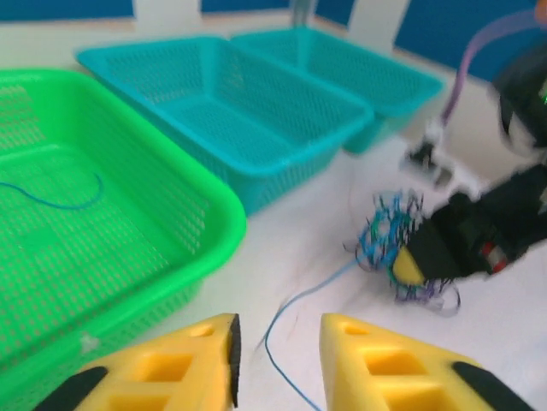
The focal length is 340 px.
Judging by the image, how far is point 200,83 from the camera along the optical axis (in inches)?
24.07

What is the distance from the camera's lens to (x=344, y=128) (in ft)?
1.330

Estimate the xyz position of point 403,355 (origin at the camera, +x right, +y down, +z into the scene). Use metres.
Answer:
(0.027, 0.032, 0.070)

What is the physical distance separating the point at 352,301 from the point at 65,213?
0.321m

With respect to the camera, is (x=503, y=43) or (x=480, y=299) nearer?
(x=480, y=299)

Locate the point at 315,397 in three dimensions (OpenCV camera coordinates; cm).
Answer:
(3.4, 15.6, 27.0)

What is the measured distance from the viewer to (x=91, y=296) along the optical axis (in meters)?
0.297

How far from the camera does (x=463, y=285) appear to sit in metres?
0.390

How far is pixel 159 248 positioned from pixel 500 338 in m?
0.365

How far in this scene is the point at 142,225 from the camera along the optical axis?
14.46 inches

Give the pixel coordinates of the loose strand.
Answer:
(267,339)

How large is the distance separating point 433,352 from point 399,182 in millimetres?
496

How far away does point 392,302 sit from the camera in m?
0.354

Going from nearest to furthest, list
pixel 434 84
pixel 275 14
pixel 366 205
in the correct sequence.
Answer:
pixel 366 205 < pixel 434 84 < pixel 275 14

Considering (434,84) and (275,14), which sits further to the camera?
(275,14)

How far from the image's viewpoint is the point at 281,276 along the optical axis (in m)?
0.356

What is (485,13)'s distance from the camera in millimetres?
554

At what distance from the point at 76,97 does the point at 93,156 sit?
0.243 ft
